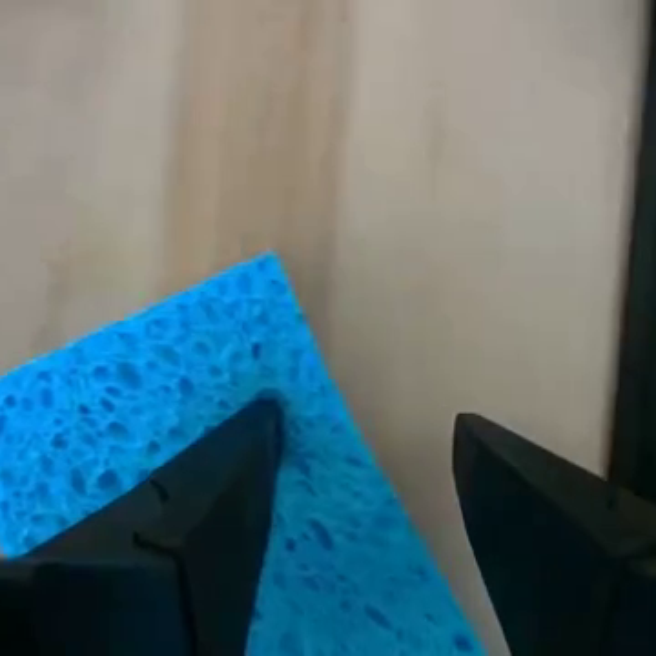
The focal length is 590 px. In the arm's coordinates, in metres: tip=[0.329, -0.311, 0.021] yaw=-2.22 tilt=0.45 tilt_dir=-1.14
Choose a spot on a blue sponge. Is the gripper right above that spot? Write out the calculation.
Blue sponge: at (57, 436)
Going straight down, the gripper lands at: (358, 436)
Gap right in the picture ≈ -0.051 m
Gap up in the picture ≈ 0.003 m
Picture right, in the arm's axes = (cos(yaw), sin(yaw)) = (cos(-2.22), sin(-2.22)) = (-0.605, -0.797)
Picture up, in the arm's axes = (-sin(yaw), cos(yaw)) = (0.797, -0.605)
Move = gap right · picture right + gap up · picture up = -0.051 · (-0.605, -0.797) + 0.003 · (0.797, -0.605) = (0.033, 0.039) m
New position = tip + move = (0.329, -0.311) + (0.033, 0.039) = (0.362, -0.272) m
Length of the move = √(0.033² + 0.039²) = 0.051 m
Lined up (within 0.02 m)? 0.051 ≥ 0.02, so no
